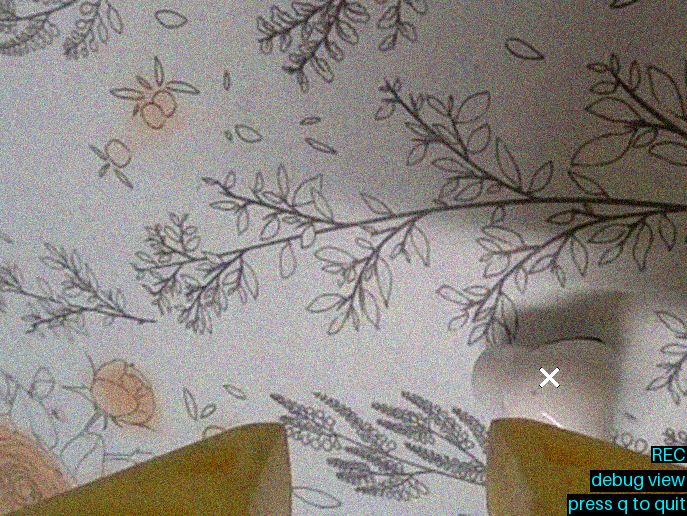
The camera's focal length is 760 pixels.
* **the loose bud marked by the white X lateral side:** Right
